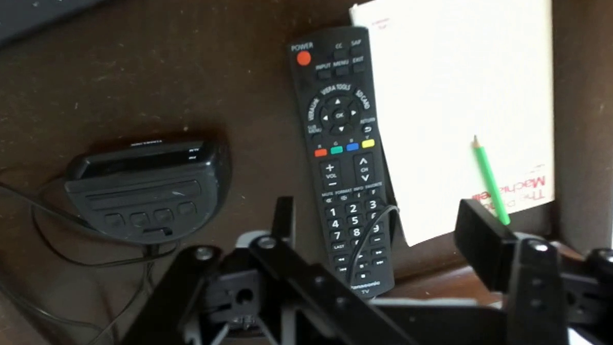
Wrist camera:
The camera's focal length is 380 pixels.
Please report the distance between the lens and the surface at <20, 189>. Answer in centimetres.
Close to 27.1 centimetres.
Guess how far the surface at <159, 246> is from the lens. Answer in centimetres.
29.6 centimetres or so.
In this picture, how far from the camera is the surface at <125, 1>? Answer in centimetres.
About 22.4 centimetres.
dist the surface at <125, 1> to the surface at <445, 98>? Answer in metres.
Roughly 0.213 metres.
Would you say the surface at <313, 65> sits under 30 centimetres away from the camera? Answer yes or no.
yes
